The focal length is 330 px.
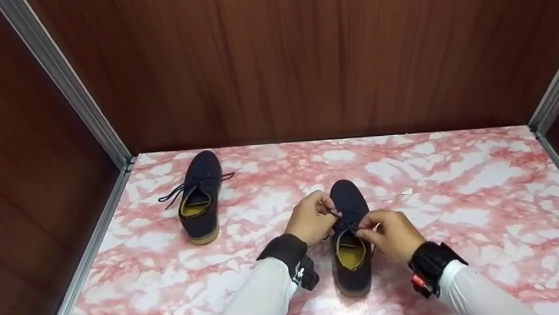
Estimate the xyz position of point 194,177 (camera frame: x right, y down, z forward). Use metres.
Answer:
(-0.200, 0.046, 0.815)

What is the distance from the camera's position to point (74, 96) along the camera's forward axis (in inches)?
32.17

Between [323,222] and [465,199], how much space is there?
383 millimetres

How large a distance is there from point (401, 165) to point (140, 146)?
749mm

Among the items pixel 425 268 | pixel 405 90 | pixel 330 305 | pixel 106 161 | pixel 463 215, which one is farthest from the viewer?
pixel 106 161

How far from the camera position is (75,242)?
856mm

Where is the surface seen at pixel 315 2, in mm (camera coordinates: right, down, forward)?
(74, -319, 668)

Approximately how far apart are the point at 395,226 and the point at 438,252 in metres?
0.078

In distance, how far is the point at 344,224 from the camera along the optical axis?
0.653 metres

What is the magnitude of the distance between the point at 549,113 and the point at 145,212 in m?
1.092

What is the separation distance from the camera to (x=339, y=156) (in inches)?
35.03

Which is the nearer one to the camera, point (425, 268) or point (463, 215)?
point (425, 268)

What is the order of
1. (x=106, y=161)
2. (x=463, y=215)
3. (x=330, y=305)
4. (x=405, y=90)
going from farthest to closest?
(x=106, y=161) > (x=405, y=90) > (x=463, y=215) > (x=330, y=305)

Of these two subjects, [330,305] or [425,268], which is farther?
[330,305]

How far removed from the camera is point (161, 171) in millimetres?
938

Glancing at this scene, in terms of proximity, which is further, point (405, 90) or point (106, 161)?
point (106, 161)

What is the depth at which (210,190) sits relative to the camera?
0.773 m

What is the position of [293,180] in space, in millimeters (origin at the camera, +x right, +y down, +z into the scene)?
(38, 60, 855)

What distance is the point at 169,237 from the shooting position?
2.622 feet

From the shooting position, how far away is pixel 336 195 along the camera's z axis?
2.481 feet

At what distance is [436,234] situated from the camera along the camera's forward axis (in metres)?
0.704

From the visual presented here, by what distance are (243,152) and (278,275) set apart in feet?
1.578

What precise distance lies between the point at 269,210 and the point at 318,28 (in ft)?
1.417
